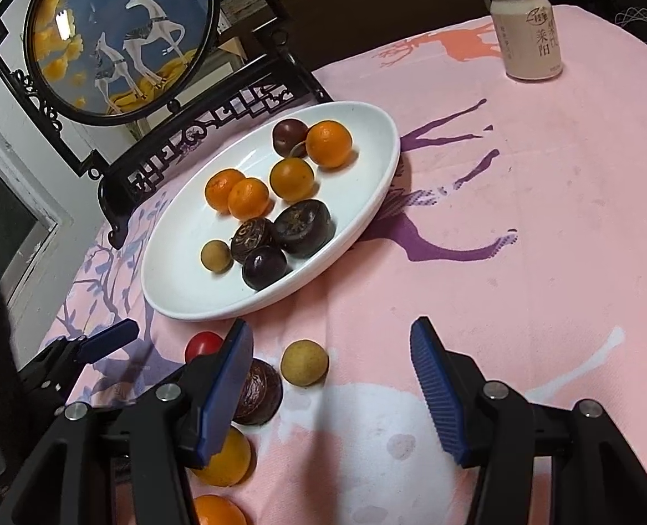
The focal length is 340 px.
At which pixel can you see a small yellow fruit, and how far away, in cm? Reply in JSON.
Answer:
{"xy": [305, 361], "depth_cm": 17.1}

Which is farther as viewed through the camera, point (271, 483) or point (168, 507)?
point (271, 483)

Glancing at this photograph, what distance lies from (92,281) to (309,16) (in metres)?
0.993

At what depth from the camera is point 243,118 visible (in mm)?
467

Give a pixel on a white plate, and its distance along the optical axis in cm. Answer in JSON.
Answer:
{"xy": [372, 209], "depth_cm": 19.5}

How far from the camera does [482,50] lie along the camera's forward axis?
1.090 ft

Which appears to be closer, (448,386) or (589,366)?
(448,386)

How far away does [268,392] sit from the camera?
0.174m

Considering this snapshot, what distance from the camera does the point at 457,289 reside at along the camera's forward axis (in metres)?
0.175

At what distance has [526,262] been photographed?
16.2cm

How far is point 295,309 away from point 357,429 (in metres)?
0.091

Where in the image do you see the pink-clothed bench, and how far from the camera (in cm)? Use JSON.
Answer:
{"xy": [588, 220], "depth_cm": 15.2}

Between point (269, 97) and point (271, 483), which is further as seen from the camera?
point (269, 97)

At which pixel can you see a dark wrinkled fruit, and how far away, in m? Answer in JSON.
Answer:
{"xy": [261, 392], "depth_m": 0.173}

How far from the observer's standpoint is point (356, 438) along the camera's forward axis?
0.493 feet

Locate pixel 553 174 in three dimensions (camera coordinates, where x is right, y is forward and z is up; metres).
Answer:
(0.152, 0.182, 0.056)

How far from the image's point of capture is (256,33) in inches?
14.73

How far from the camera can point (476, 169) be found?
218 mm

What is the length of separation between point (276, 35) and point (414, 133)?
26.4 cm

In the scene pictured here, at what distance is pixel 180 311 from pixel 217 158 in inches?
8.30

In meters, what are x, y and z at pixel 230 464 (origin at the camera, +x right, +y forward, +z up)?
(-0.047, 0.147, -0.103)
